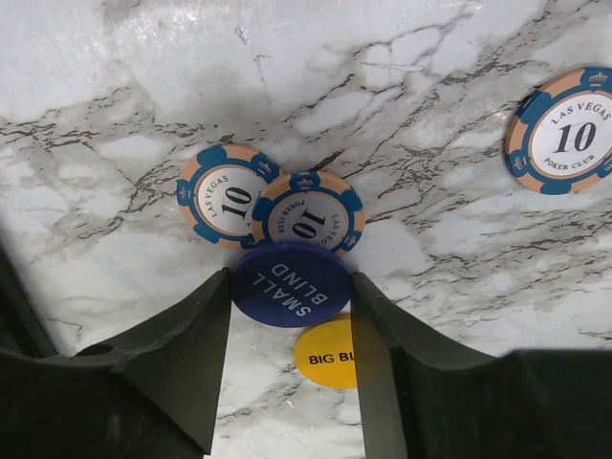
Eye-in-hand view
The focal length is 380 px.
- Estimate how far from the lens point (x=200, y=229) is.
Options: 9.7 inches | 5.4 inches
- 5.4 inches
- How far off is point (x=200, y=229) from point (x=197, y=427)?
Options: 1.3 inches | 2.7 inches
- 2.7 inches
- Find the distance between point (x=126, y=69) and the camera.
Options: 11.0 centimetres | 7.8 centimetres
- 11.0 centimetres
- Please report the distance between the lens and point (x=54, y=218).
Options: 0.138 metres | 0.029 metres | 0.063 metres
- 0.138 metres
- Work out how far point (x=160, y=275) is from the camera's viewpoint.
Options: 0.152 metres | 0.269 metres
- 0.152 metres
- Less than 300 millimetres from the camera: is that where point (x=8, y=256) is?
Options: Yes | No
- Yes
